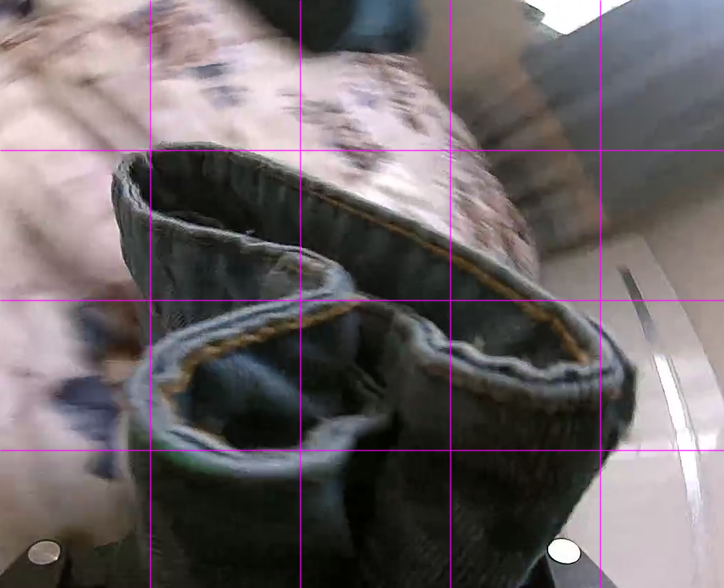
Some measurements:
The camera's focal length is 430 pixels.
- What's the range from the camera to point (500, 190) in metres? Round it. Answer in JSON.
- {"value_m": 1.4}
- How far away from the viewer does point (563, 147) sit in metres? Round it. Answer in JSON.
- {"value_m": 1.5}
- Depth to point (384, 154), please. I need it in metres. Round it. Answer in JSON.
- {"value_m": 0.6}
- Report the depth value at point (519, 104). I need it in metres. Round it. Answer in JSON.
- {"value_m": 1.5}
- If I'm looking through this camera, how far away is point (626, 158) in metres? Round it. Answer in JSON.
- {"value_m": 1.4}
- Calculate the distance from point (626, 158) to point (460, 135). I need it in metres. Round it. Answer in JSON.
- {"value_m": 0.8}
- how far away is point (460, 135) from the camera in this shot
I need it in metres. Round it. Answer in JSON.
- {"value_m": 1.3}
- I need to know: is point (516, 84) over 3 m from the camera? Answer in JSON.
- {"value": false}
